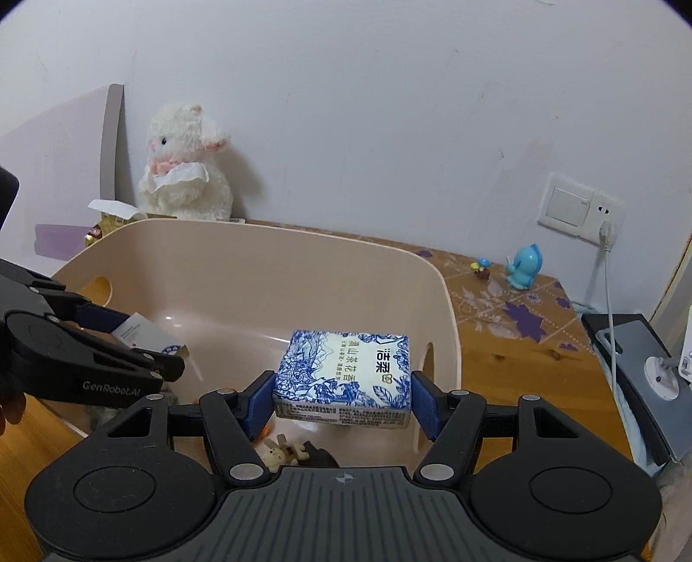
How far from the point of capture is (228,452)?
0.210 feet

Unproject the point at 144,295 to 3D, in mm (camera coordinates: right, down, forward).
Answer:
(-212, -10, 297)

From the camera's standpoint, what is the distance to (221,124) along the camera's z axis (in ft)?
1.50

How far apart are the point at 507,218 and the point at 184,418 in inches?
20.60

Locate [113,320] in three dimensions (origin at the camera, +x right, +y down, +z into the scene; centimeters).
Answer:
(-17.5, 1.2, 20.0)

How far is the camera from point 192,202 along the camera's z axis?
42.3cm

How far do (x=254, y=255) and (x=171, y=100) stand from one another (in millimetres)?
434

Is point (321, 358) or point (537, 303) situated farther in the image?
point (537, 303)

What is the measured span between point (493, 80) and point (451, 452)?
490 millimetres

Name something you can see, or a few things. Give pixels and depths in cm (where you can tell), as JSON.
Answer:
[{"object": "wooden table", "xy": [519, 346], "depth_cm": 34.5}, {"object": "blue-and-white patterned tissue pack", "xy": [344, 372], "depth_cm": 13.4}, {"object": "plugged cable", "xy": [606, 235]}, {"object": "tub", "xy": [277, 264], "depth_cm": 27.3}]

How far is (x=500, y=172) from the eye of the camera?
16.76 inches

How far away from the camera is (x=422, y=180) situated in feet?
1.52

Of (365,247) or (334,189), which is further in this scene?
(334,189)

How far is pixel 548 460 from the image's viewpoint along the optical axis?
5.4cm

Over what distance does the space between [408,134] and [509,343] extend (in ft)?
1.06

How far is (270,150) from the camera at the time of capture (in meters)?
0.48

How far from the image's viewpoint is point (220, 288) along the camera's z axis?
29.8cm

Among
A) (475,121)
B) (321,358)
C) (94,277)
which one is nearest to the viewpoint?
(321,358)
